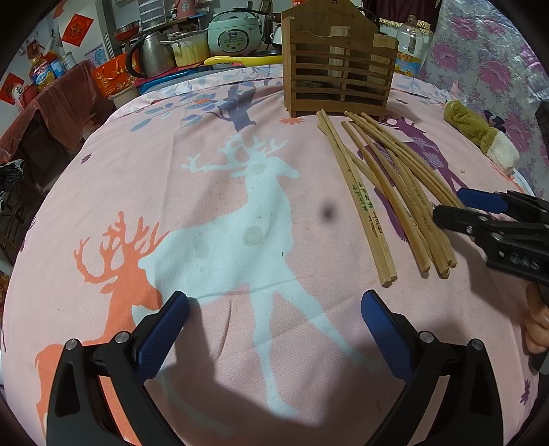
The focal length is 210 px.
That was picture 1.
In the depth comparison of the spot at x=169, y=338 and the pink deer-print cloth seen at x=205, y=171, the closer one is the spot at x=169, y=338.
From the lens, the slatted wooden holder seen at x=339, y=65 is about 18.9 cm away.
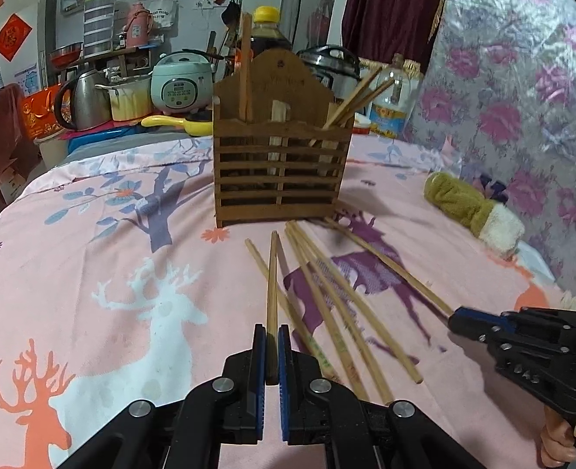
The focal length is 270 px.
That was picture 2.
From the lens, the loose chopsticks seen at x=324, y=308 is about 21.0 cm away.
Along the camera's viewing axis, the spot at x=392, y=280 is 24.9 cm out.
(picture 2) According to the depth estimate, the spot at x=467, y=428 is 12.6 cm from the camera.
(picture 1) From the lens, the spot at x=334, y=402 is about 7.8 cm away.
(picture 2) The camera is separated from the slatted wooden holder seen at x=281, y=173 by 27.7 cm.
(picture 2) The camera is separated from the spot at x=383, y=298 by 22.9 cm.
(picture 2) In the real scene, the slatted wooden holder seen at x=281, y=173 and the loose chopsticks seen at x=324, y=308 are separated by 14.5 cm, point to point.
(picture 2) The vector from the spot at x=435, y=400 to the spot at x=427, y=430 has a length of 13.9 cm.
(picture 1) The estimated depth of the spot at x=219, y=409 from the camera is 7.5 cm.
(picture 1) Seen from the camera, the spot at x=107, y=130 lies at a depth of 27.9 cm.
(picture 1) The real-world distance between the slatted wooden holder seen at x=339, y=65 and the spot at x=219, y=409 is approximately 33.2 cm.
